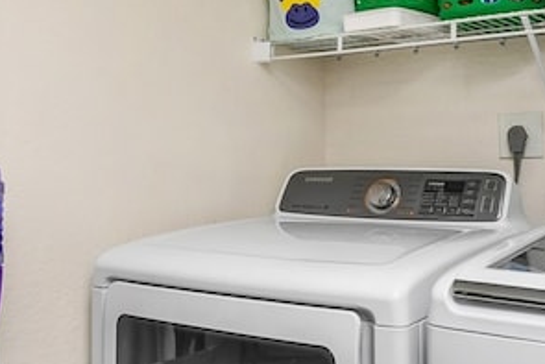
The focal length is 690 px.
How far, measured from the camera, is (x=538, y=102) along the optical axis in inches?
71.8

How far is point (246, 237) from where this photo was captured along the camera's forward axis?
5.23 feet

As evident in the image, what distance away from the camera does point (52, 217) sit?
1.58 meters

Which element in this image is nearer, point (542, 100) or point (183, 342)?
point (183, 342)

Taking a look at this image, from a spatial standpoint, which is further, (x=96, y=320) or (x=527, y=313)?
(x=96, y=320)

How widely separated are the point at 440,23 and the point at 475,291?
0.83 m

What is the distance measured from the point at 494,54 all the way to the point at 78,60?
110 centimetres

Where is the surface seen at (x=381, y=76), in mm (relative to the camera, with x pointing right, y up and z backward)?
(345, 332, -2141)

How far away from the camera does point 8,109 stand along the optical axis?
150cm

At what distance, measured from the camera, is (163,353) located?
1.55 metres

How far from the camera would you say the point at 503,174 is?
1.63m

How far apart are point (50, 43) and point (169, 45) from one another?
319 millimetres

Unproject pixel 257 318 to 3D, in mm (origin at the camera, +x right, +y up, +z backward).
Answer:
(-22, -244, -1271)

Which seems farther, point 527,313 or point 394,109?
point 394,109

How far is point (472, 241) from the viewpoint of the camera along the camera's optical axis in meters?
1.44

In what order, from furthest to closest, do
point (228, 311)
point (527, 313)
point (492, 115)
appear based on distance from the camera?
1. point (492, 115)
2. point (228, 311)
3. point (527, 313)

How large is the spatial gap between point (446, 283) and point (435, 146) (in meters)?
0.97

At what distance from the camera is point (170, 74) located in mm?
1808

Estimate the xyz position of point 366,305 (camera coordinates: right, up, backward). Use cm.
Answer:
(16, -20, -115)

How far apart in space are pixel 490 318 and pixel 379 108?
119 centimetres

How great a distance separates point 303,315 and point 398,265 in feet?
0.61

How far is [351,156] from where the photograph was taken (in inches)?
87.9

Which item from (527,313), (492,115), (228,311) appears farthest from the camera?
(492,115)
